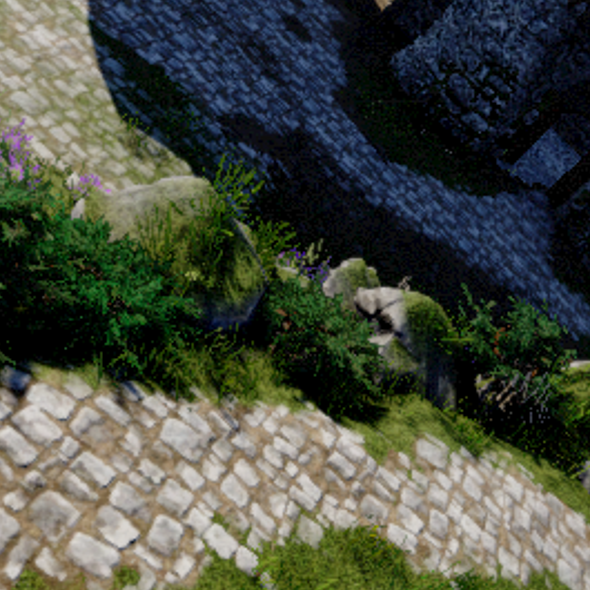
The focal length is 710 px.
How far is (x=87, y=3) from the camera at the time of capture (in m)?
16.2

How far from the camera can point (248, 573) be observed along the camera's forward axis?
6475mm

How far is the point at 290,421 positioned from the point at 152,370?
188 centimetres

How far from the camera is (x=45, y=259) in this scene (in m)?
7.40

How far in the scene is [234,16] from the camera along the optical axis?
68.0 feet

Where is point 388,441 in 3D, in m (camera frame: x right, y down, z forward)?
(1.26, 2.00, 9.29)

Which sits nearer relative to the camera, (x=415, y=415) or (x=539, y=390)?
(x=415, y=415)

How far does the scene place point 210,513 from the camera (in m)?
6.71

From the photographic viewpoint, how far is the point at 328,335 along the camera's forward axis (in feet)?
31.2

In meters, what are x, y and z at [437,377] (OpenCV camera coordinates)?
(2.29, 1.38, 11.30)

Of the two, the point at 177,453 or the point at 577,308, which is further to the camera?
the point at 577,308

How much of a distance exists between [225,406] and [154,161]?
7196 millimetres

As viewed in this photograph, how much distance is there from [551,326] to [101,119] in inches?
353

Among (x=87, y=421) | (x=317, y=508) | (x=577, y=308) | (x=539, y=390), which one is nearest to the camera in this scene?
(x=87, y=421)

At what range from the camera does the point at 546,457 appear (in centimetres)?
1177

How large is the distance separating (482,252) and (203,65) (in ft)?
29.1

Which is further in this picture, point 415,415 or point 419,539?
point 415,415

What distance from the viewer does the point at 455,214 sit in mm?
21033

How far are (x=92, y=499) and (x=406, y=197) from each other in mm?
15227

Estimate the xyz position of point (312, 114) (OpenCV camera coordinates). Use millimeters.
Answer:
(494, -4492, 19809)

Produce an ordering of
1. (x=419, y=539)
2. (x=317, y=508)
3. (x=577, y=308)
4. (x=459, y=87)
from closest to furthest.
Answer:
(x=317, y=508)
(x=419, y=539)
(x=577, y=308)
(x=459, y=87)

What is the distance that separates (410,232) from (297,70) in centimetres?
579

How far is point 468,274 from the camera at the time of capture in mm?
19194
